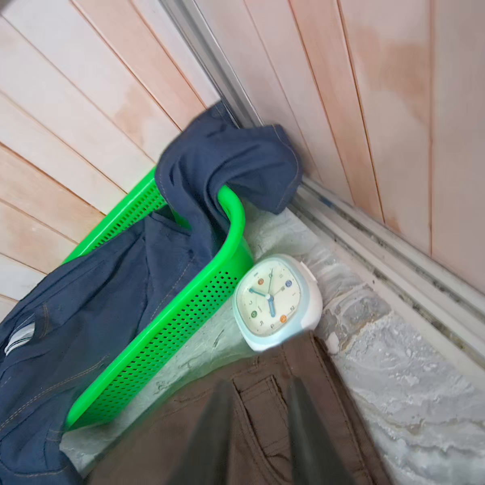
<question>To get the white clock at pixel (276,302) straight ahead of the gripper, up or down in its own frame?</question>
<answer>down</answer>
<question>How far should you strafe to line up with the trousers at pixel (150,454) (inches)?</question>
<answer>left by 4.4</answer>
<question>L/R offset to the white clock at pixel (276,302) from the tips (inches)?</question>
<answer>right by 0.8</answer>
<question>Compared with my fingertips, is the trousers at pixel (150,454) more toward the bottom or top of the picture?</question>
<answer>bottom</answer>
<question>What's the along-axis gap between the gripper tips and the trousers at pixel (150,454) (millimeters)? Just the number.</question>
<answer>98</answer>
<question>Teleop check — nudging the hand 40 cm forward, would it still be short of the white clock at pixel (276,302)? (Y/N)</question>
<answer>N</answer>
